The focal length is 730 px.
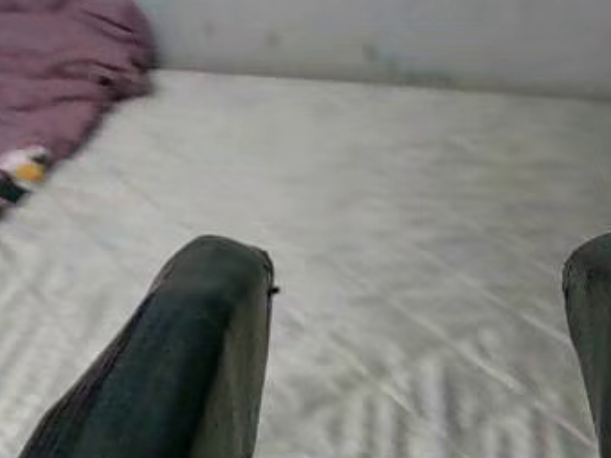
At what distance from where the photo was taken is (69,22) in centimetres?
127.2

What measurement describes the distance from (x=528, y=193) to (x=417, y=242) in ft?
0.65

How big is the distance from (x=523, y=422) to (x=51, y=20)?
1043mm

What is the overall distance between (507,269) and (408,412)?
0.824ft

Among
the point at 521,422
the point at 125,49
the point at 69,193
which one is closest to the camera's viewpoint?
the point at 521,422

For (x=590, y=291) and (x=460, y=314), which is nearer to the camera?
(x=590, y=291)

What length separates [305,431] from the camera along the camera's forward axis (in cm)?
60.8

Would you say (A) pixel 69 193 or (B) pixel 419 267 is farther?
(A) pixel 69 193

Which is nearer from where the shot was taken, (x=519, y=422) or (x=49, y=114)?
(x=519, y=422)

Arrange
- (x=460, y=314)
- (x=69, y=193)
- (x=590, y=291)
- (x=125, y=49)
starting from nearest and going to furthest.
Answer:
(x=590, y=291), (x=460, y=314), (x=69, y=193), (x=125, y=49)

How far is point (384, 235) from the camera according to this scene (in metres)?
0.86

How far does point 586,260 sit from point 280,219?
2.643ft

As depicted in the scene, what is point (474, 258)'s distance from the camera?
82.0 cm

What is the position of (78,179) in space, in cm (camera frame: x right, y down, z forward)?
(-29.8, -6.6, 99.6)

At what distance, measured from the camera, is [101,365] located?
0.229 ft

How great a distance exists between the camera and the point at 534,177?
0.98m

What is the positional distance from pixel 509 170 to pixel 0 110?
2.419ft

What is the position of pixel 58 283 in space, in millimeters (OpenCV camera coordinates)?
(-258, 58, 797)

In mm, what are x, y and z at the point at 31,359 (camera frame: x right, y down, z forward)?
(-248, 119, 694)

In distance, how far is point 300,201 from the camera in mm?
938

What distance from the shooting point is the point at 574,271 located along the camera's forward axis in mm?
103

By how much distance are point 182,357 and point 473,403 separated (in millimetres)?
600

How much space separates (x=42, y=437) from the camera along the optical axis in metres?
0.06
